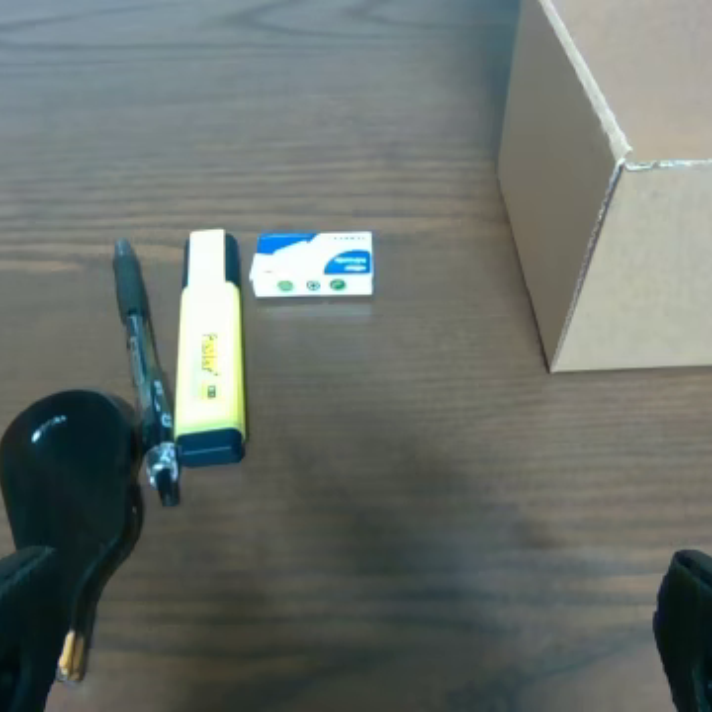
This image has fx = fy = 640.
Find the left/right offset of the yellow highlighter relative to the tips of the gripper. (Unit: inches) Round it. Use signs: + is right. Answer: -2
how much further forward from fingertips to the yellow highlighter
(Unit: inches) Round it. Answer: 6
